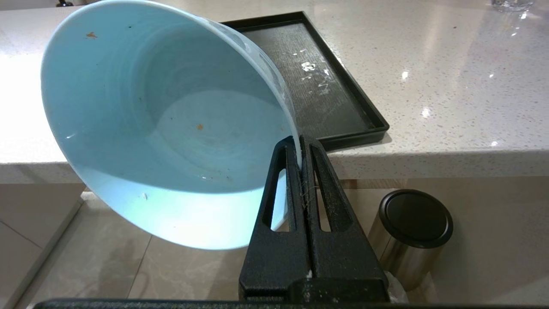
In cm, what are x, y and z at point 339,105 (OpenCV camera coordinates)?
(7.6, -5.9, 31.7)

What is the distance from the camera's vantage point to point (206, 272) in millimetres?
1059

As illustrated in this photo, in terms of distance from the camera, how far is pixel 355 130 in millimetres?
283

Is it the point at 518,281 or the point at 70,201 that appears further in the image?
the point at 70,201

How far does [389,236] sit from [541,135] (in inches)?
23.62

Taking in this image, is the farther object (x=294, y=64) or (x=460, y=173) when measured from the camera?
(x=294, y=64)

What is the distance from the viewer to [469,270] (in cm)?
75.9

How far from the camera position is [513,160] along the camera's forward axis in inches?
10.18

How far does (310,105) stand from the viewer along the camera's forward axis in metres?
0.320

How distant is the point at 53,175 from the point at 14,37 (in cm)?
49.7

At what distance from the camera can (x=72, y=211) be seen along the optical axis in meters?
1.234

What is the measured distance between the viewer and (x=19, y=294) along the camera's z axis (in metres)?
1.014

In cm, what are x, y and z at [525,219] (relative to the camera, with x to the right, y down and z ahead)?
(52.3, 12.9, 55.6)

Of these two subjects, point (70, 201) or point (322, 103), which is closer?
point (322, 103)

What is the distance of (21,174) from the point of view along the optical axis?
11.67 inches

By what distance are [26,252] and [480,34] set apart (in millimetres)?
1468

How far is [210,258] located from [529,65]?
3.560 ft

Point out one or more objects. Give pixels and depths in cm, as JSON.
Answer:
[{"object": "dish", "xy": [317, 86], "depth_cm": 34.8}, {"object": "black lid", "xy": [414, 232], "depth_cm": 77.9}]
